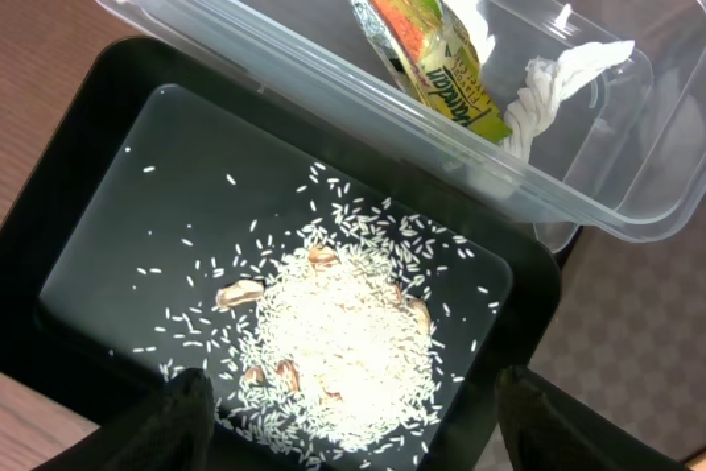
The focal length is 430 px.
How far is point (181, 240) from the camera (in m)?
0.256
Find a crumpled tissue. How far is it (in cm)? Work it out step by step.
Location: (553, 79)
Edges: (531, 59), (570, 97)
Apparent span = √((570 − 531)² + (97 − 59)²) = 54 px
Real span ≈ 3.2 cm
Distance from the camera = focal length × real span ÷ apparent span = 430 × 3.2 ÷ 54 = 25.5 cm
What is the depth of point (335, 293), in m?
0.254
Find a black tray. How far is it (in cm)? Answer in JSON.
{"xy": [46, 224], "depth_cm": 24.0}
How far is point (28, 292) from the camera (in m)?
0.249
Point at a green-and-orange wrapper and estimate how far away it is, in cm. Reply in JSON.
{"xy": [434, 66], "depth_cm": 23.9}
